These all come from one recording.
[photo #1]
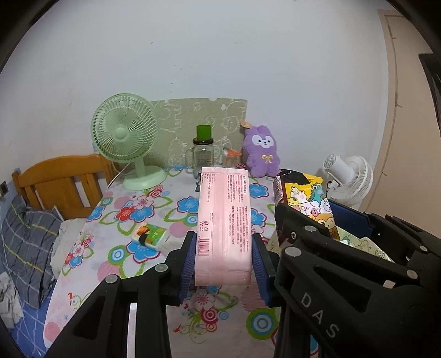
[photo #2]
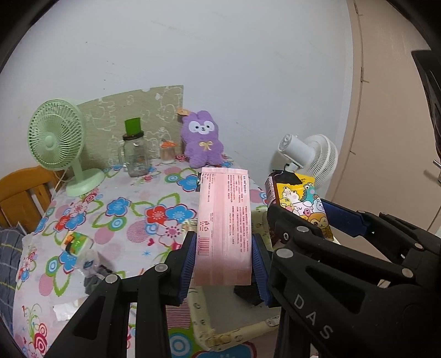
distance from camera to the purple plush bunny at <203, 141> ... 55 centimeters
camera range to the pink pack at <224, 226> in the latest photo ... 12 centimeters
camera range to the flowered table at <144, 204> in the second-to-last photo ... 47 centimeters
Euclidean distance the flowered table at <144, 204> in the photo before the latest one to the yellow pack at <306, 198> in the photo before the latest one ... 45 centimeters
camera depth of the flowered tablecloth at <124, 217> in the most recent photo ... 35 centimeters
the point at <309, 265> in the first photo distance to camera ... 5 centimeters
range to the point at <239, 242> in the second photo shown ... 11 centimeters
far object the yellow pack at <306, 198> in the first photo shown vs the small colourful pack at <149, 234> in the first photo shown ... the small colourful pack
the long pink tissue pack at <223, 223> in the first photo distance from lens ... 12 centimeters
